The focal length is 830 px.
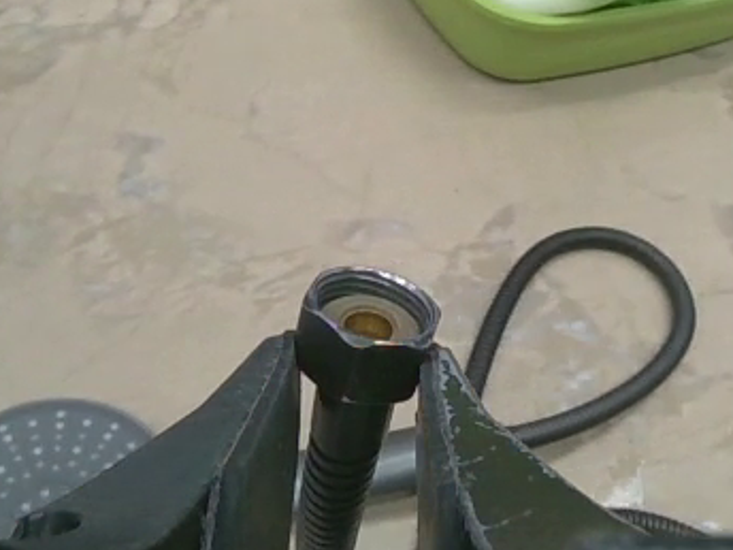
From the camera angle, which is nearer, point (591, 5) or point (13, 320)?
point (13, 320)

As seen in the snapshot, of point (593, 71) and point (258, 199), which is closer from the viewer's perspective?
point (258, 199)

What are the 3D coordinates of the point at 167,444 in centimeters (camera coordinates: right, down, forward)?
(-2.3, 1.9, 9.7)

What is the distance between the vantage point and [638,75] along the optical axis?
25.48 inches

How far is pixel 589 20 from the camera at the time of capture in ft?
1.81

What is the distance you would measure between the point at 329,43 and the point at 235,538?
57.8 cm

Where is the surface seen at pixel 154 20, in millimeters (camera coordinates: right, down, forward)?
(-159, -191, 617)

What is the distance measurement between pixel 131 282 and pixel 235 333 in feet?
0.23

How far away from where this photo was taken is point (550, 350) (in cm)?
49.4

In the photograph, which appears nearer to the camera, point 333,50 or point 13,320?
point 13,320

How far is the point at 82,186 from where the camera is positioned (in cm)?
52.3

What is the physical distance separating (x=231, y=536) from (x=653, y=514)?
408 mm

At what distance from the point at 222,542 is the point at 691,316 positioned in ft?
1.57

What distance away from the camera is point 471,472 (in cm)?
8.9

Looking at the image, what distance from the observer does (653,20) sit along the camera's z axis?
582 mm

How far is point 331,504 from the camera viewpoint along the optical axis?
161 millimetres

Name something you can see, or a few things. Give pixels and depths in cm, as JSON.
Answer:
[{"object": "black flexible hose", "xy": [331, 470], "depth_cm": 15.5}]

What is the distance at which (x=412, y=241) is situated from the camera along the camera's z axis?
0.53 metres
